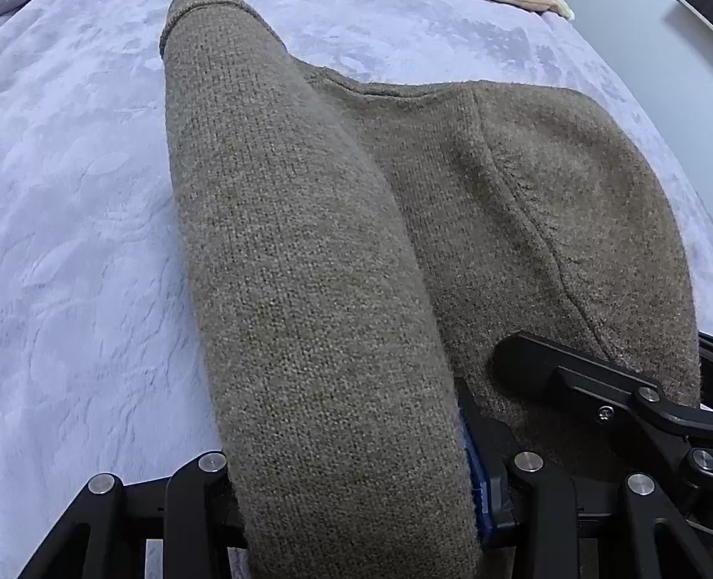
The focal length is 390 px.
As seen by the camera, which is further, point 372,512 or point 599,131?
point 599,131

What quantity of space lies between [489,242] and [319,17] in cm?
34.8

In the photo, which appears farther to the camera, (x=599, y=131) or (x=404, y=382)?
(x=599, y=131)

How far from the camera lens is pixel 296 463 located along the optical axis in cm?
6.4

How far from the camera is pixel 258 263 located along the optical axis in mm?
78

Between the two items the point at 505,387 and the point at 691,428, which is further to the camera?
the point at 505,387

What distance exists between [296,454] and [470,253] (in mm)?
90

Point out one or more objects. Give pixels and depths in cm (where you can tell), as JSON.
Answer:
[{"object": "olive-brown knit sweater", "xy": [524, 212], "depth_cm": 12.0}, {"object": "lilac bed", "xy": [24, 237]}]

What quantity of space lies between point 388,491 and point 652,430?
70 mm

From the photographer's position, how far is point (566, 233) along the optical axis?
0.114 meters

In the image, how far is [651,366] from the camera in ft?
0.298

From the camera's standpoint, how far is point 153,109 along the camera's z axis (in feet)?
0.747

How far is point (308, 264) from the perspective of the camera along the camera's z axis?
80 mm

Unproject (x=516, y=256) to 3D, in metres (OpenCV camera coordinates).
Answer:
(0.052, -0.011, 0.119)

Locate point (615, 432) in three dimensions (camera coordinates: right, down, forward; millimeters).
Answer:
(69, 39, 82)

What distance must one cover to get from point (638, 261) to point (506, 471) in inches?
3.21

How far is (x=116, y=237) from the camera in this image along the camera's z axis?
0.584 feet

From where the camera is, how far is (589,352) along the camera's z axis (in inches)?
3.93
